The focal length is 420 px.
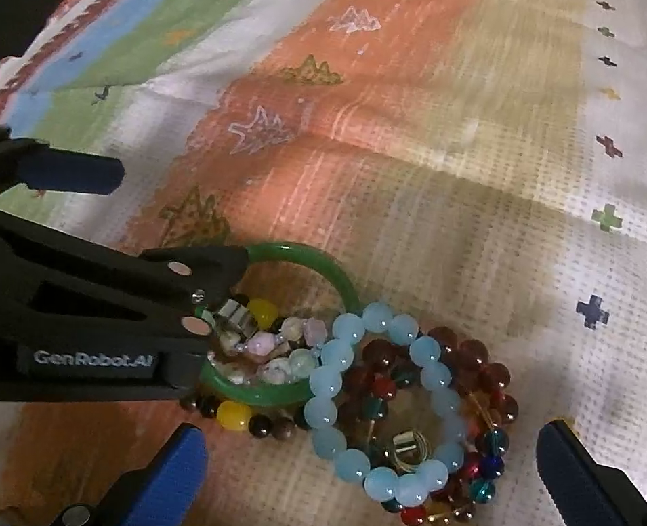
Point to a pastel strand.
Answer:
(272,348)

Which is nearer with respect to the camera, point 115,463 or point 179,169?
point 115,463

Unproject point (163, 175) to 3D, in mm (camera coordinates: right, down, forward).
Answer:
(-91, -50, 221)

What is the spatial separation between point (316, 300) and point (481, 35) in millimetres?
230

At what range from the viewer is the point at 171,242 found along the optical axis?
19.9 cm

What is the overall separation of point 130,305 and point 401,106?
19.2 cm

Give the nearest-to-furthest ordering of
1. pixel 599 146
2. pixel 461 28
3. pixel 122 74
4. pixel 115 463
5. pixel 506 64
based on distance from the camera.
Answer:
pixel 115 463 < pixel 599 146 < pixel 506 64 < pixel 461 28 < pixel 122 74

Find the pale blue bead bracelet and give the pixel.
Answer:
(343, 450)

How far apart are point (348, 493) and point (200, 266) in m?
0.098

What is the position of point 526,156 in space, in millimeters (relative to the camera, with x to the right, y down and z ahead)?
(104, -59, 197)

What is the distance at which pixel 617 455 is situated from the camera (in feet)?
0.408

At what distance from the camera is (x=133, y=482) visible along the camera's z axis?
7.8cm

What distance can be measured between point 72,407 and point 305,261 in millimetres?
131

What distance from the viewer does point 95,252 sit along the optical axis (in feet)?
0.298

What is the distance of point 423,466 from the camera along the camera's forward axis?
129 millimetres

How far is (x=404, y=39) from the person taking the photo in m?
0.259

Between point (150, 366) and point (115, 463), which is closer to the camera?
point (150, 366)

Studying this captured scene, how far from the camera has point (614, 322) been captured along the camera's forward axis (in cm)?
15.0

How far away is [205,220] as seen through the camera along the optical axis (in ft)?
0.665
